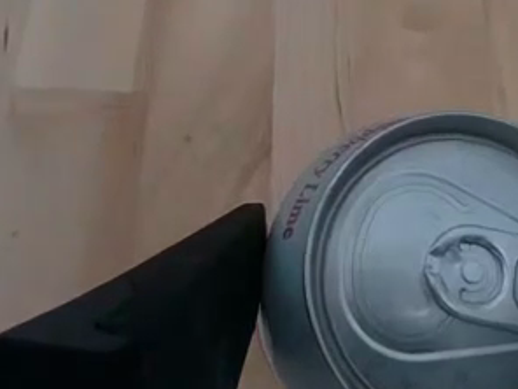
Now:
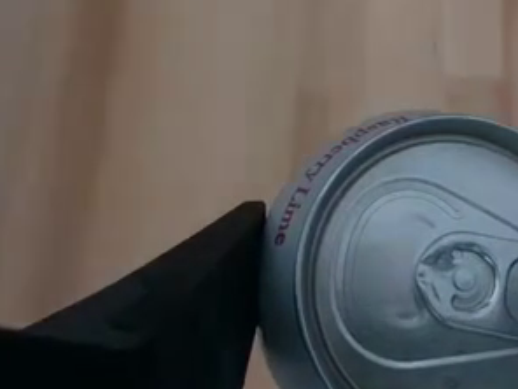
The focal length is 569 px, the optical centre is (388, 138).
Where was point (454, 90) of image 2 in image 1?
[28, 105]
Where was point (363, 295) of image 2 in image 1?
moved
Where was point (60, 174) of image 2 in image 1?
out of view
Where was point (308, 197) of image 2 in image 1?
moved
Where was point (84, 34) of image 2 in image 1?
out of view
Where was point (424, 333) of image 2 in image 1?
moved
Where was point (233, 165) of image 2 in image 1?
out of view
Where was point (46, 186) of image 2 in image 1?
out of view
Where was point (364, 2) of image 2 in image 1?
out of view
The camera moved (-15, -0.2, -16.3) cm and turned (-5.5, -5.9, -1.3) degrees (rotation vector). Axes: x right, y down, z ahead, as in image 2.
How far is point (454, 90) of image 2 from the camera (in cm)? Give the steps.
In image 1: (28, 105)
Lens distortion: small
Corrected for the turn = (28, 105) rotated by (5.5, 5.9, 1.3) degrees = (103, 46)
Parallax in x = 103 - 454 = -351 px
Pixels from centre = 103 - 388 = -285 px
Depth = (focal length * move right - pixels from centre * move ahead) / parallax = (569 * (-15) - (-285) * (-16.3)) / (-351) = (-8535 - 4645.5) / (-351) = -13180.5 / (-351) = 37.6 cm
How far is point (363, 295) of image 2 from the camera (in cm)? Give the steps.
In image 1: it moved, so can't triangulate
Estimated depth ~ 8.8 cm
